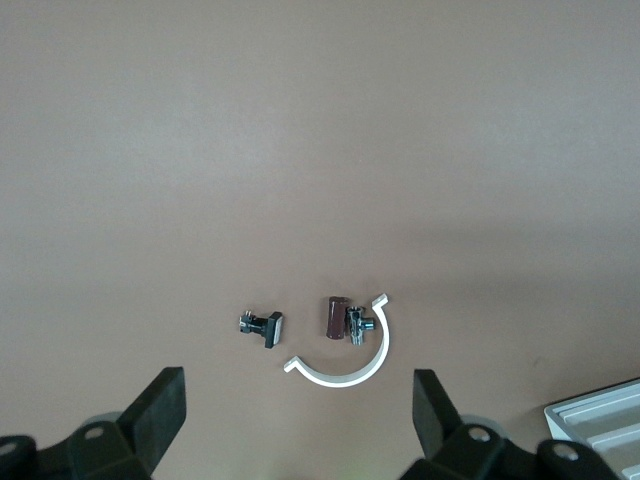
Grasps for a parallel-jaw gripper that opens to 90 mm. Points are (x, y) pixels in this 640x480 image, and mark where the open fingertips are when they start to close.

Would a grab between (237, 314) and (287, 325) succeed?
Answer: Yes

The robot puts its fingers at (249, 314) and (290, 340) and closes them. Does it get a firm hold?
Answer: No

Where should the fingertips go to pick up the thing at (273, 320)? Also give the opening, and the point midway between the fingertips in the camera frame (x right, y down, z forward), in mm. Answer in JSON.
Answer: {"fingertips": [[261, 310], [262, 347]], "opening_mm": 62, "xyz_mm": [-97, 134, 614]}

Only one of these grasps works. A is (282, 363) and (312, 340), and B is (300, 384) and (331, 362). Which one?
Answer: B

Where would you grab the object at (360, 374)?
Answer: [[362, 353], [380, 374]]

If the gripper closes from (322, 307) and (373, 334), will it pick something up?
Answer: Yes

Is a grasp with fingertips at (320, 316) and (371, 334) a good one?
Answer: Yes

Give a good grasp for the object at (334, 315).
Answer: [[339, 341], [357, 299]]

